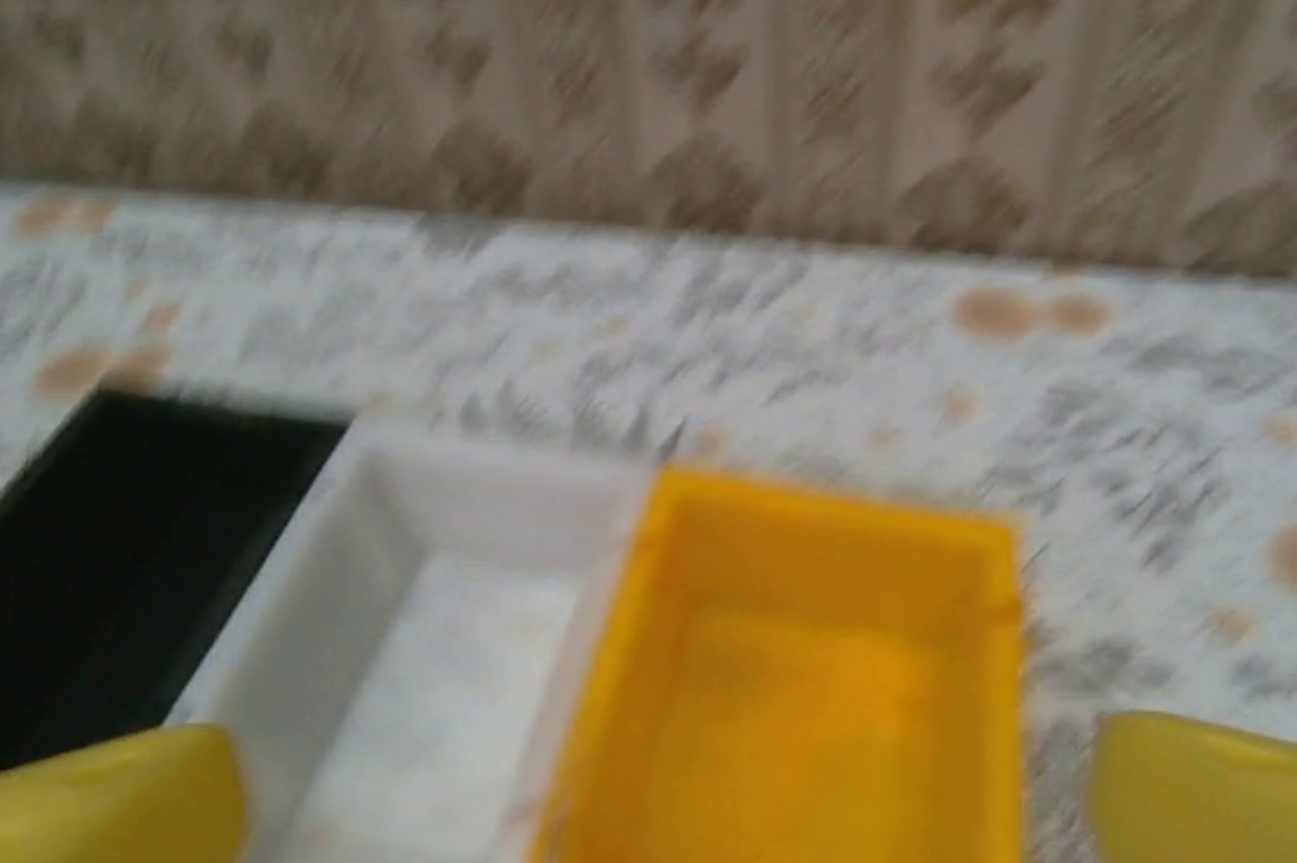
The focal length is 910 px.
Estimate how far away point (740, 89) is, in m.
0.470
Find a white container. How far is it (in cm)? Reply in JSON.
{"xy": [411, 626], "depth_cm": 37.4}
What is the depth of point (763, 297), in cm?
48.8
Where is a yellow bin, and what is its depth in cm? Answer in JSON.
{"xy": [784, 794], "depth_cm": 31.3}
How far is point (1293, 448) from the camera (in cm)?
39.2
